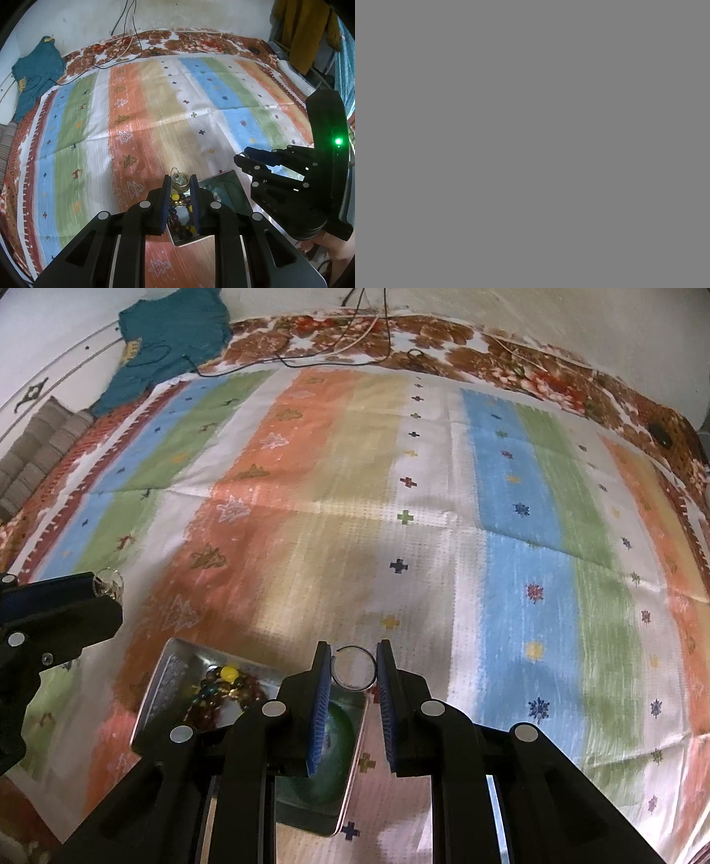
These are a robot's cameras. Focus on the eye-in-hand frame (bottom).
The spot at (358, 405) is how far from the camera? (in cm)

43.4 centimetres

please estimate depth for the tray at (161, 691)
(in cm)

16.7 centimetres

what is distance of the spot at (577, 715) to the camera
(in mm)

199 millimetres

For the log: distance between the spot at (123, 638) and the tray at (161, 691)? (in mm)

111 millimetres

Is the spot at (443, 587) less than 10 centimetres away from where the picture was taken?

no

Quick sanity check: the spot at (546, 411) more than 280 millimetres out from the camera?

yes

